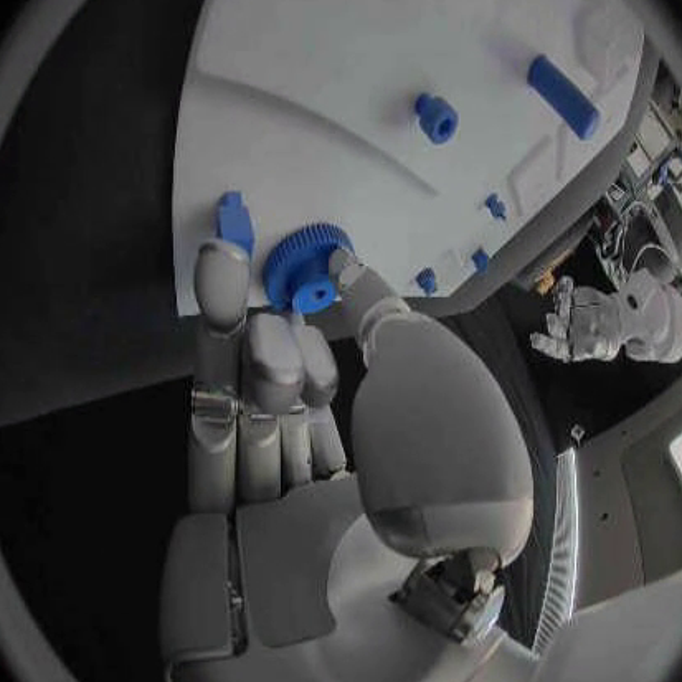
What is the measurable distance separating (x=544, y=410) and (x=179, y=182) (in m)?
3.067

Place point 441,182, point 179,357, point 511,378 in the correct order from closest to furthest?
1. point 441,182
2. point 179,357
3. point 511,378

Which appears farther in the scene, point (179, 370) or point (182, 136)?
point (179, 370)

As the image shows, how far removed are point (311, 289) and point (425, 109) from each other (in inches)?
3.64

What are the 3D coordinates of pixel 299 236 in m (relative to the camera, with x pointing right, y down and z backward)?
(-0.022, -0.045, -0.114)

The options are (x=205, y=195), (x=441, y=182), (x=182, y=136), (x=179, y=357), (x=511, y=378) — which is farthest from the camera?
(x=511, y=378)

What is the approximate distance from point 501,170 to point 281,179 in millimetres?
168

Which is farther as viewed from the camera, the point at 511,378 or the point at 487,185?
the point at 511,378

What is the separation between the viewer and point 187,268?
0.322ft

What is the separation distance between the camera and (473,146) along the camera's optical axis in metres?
0.101

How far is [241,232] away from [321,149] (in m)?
0.044

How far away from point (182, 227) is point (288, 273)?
6.0cm

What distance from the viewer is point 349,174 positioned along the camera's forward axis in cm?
9.8

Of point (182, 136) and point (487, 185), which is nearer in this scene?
point (182, 136)

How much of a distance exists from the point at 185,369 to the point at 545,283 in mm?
2182

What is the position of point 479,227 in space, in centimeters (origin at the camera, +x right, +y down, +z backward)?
(14.8, -9.9, -20.0)

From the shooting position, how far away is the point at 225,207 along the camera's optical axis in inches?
2.94

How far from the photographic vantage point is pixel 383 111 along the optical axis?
0.229 feet

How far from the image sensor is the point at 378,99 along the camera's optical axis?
65mm

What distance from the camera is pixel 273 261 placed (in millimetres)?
118

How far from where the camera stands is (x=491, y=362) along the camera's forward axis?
139.1 centimetres

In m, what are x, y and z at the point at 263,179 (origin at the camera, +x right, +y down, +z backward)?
(-0.033, -0.055, -0.083)

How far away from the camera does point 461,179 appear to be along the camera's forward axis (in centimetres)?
12.6
